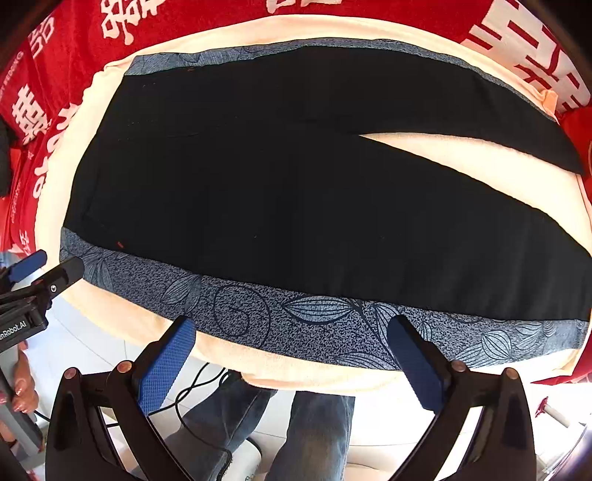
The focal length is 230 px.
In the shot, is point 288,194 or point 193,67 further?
point 193,67

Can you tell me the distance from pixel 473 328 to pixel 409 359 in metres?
0.112

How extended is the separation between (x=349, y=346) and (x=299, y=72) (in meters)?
0.278

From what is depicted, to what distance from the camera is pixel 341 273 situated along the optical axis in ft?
0.522

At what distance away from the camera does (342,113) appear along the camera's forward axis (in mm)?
177

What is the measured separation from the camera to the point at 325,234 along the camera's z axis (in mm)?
159

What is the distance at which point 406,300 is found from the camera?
0.496 feet

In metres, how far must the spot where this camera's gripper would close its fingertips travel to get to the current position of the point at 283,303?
0.039

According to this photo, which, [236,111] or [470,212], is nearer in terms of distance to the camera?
[470,212]

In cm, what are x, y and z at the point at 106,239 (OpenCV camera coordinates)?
(-21.6, -1.5, 20.0)

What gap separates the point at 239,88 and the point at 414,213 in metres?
0.231

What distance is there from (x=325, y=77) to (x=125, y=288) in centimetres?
30.7

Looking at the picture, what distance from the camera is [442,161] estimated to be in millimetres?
164

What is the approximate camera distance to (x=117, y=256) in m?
0.196

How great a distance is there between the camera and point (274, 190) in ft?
0.535

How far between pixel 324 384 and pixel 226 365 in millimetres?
108

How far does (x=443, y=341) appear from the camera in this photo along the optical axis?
0.472ft

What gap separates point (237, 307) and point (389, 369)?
5.37 inches

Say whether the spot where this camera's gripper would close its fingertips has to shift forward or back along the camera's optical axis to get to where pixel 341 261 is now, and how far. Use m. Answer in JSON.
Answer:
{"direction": "forward", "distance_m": 0.029}

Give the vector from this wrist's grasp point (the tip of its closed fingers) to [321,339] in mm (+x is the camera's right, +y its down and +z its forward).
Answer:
(22, 31, 36)

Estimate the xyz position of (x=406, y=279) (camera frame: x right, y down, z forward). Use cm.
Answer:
(8.4, 2.0, 15.1)

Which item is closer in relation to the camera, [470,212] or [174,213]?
[470,212]

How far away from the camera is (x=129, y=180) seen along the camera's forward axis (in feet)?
0.665

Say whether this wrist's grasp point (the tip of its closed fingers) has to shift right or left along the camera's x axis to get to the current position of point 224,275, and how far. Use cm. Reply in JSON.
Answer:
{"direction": "left", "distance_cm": 5.6}

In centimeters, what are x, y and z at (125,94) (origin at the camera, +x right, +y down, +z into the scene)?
(-25.8, -24.7, 21.7)
